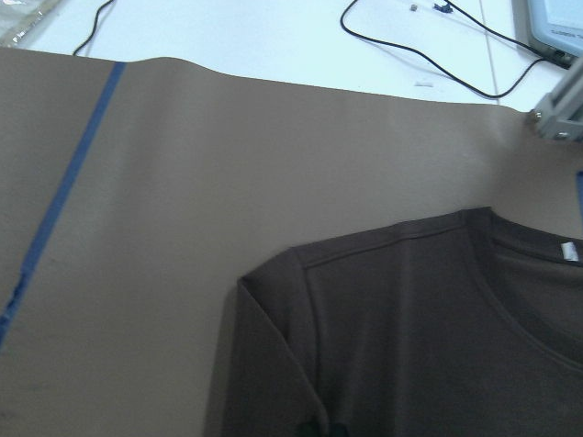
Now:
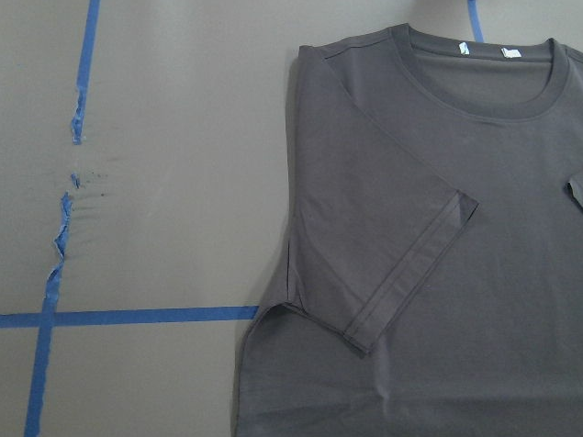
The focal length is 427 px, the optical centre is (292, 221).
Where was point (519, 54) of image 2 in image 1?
out of view
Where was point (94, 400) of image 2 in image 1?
out of view
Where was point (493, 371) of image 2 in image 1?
out of view
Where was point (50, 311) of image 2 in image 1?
out of view
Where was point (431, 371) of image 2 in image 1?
out of view
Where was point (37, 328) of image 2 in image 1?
out of view
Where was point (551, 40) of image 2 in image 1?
out of view
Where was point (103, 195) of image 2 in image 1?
out of view
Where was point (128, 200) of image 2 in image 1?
out of view
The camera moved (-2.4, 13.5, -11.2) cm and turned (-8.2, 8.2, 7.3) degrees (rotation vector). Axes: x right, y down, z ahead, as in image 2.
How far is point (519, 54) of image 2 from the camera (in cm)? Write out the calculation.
In image 1: out of view, so can't triangulate
Depth by eye ~ 45.8 cm
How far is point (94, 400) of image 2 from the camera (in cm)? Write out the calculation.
In image 1: out of view, so can't triangulate
Depth by eye ~ 29.1 cm
